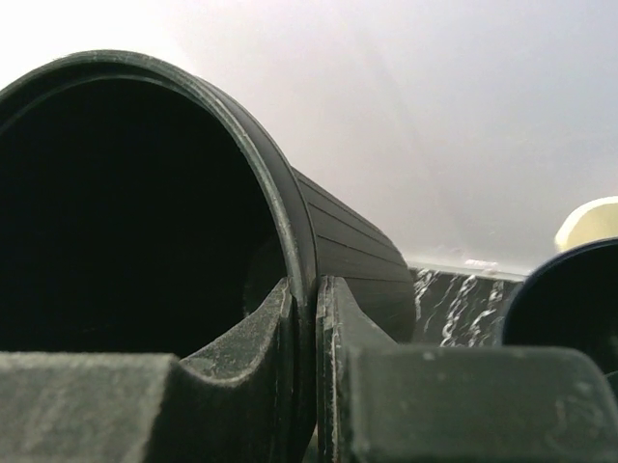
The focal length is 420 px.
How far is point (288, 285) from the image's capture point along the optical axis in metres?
0.127

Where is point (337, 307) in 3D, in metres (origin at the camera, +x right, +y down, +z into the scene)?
(0.007, 0.019, 0.106)

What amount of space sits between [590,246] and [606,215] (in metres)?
0.151

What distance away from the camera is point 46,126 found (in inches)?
8.78

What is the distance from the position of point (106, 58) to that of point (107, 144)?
0.072 m

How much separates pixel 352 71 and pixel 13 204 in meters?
0.540

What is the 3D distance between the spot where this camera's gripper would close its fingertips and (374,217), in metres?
0.805

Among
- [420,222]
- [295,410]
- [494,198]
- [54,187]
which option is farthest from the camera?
[420,222]

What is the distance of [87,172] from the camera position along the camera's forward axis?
0.820 ft

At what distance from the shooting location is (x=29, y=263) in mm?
261

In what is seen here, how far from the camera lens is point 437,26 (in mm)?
527

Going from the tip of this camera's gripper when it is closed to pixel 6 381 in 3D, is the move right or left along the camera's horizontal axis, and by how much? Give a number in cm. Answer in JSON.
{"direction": "left", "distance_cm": 2.4}

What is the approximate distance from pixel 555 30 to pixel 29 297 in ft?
1.795

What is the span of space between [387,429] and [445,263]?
2.930ft

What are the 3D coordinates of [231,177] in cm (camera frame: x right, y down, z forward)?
(-4.7, -3.3, 25.9)

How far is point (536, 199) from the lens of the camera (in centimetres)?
62.6

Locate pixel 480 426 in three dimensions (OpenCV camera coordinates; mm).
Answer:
(12, 14, 29)

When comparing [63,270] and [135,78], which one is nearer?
[135,78]

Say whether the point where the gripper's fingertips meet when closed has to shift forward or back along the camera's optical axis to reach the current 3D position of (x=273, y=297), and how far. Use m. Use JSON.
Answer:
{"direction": "back", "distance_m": 0.032}

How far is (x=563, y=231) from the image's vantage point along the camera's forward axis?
20.84 inches

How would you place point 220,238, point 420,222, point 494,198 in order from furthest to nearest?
1. point 420,222
2. point 494,198
3. point 220,238

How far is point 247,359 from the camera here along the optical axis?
7.4cm

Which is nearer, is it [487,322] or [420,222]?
[487,322]

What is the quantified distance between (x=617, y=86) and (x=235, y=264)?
1.509ft

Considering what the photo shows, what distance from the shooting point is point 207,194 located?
0.896 ft

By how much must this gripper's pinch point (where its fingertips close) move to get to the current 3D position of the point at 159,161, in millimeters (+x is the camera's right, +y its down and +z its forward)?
(-87, -59, 100)
